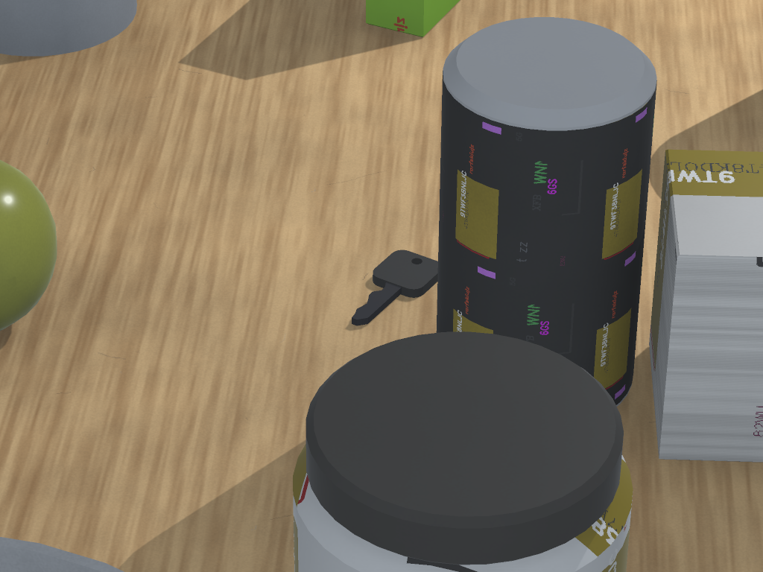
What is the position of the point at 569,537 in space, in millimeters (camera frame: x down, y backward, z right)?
(60, -591, 45)

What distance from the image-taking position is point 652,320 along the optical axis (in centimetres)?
83.1

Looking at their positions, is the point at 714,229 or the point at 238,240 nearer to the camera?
the point at 714,229

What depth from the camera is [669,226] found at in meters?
0.775

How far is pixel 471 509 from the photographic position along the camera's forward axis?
58.1 centimetres

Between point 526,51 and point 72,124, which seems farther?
point 72,124

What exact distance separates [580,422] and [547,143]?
148 mm

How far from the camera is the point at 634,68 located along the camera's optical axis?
0.754m

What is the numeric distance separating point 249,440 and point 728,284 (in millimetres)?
164

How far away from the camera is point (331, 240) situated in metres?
0.896

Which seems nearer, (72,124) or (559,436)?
(559,436)

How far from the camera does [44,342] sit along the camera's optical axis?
2.763ft

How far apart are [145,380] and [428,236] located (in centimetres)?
13.1

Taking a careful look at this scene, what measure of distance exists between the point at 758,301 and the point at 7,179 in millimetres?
254

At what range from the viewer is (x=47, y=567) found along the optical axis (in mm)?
578

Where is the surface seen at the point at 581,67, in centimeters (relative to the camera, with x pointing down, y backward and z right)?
(-6.7, -75.5, 6.1)

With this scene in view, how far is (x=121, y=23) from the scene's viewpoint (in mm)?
1022
